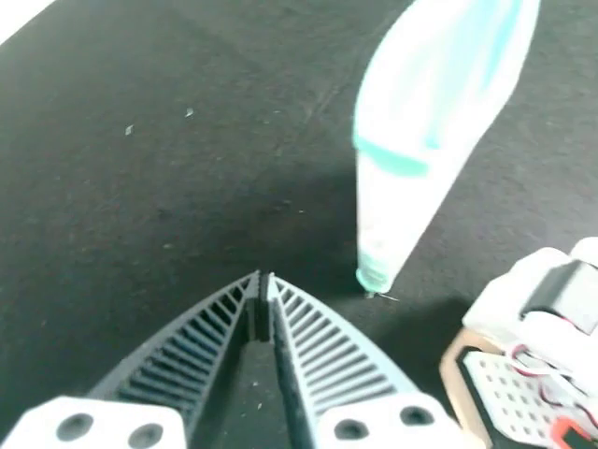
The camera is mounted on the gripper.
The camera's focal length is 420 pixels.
From where this photo was taken, how far away is point x=318, y=360?
[A] 9.7 cm
[B] 14.5 cm
[C] 6.4 cm
[D] 21.7 cm
Answer: A
How distant is point x=318, y=360 from point x=278, y=132?
[A] 41.9 cm
[B] 20.1 cm
[C] 13.9 cm
[D] 29.0 cm
Answer: D
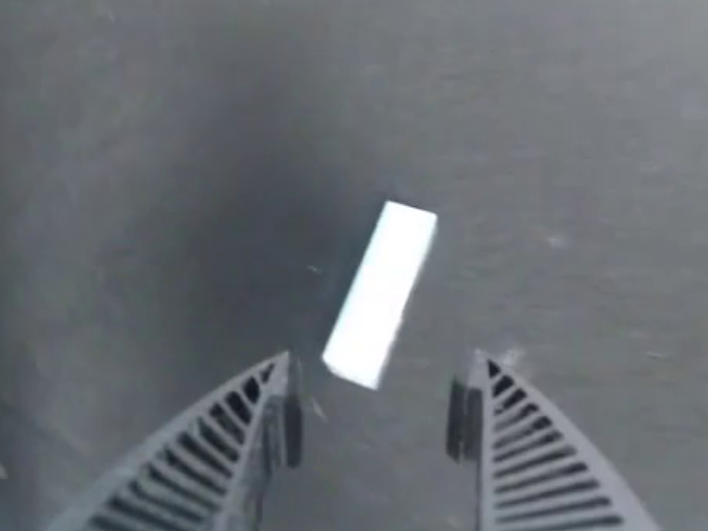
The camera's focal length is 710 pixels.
From where this photo was taken, how far away is point x=482, y=266?
[A] 43.8 cm
[B] 26.7 cm
[C] 16.3 cm
Answer: B
How distant is point x=538, y=29 from point x=307, y=170?
[A] 7.7 cm
[B] 11.5 cm
Answer: B
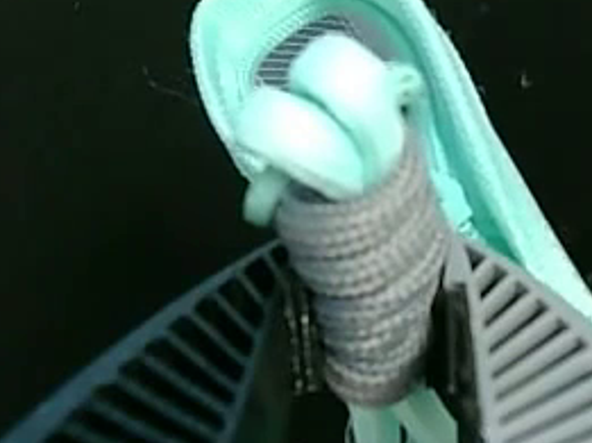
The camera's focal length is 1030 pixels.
From where this photo was taken, how far away is point x=296, y=173?
[A] 16.3 cm
[B] 10.7 cm
[C] 24.9 cm
Answer: B
How distant is point x=302, y=298 from point x=241, y=335? (in centimetres)
Answer: 1.1 cm
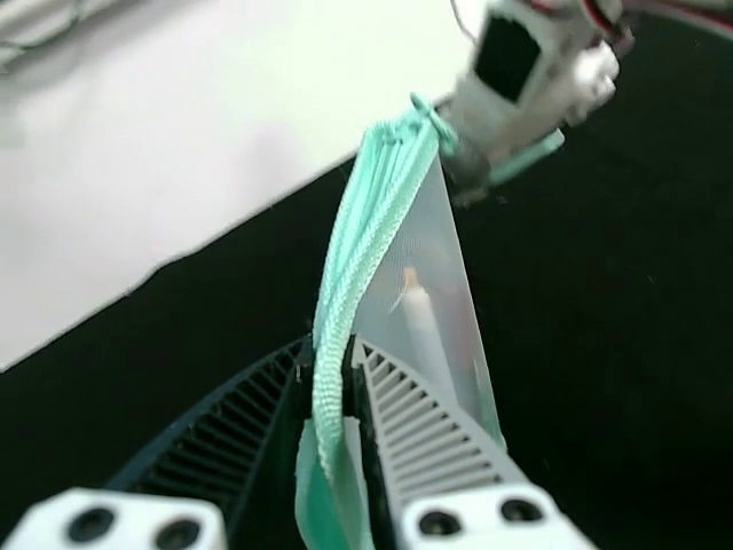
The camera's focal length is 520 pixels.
From where this photo was taken, how far away is point x=102, y=71?
[A] 45.4 cm
[B] 28.5 cm
[C] 17.8 cm
Answer: A
How distant is point x=102, y=71 from point x=94, y=429?
[A] 21.2 cm
[B] 30.5 cm
[C] 43.8 cm
[D] 14.7 cm
Answer: B
